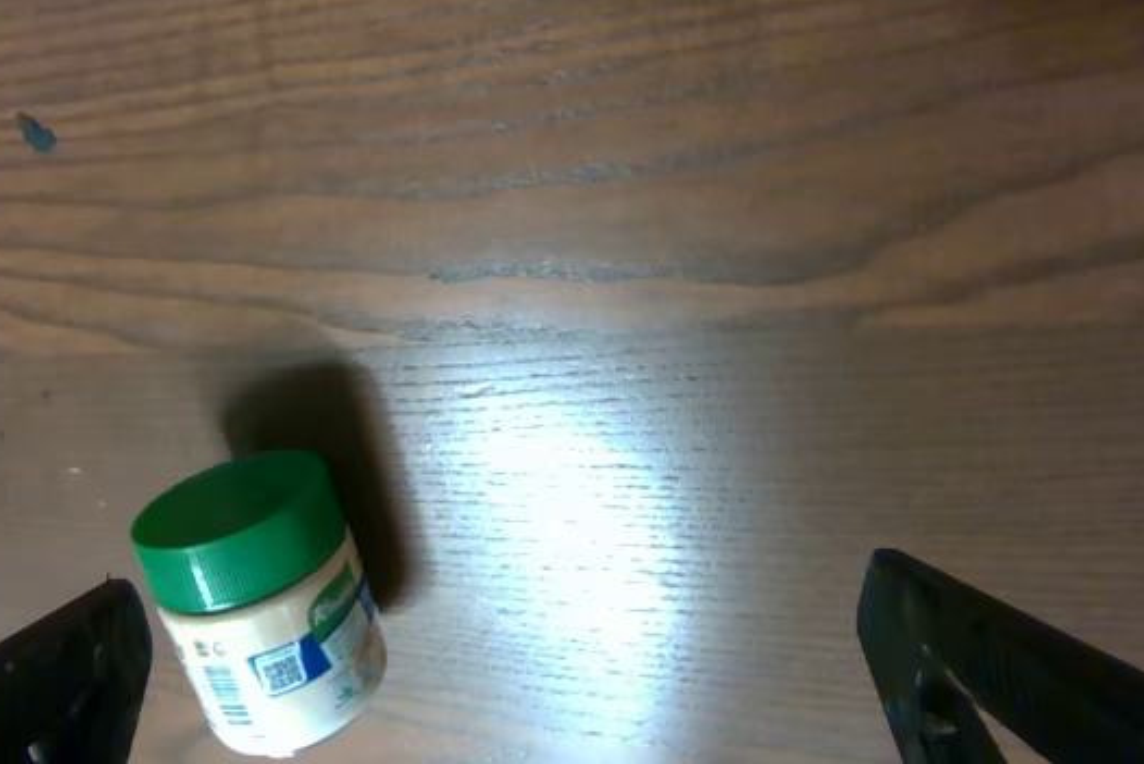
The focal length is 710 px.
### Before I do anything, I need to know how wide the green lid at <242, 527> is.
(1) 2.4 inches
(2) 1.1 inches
1

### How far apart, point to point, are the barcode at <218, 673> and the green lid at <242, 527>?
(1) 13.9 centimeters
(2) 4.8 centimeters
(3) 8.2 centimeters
2

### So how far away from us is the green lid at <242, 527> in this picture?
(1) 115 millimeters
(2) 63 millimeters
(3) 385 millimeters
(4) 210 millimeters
4

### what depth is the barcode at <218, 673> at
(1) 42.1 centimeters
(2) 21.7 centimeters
2

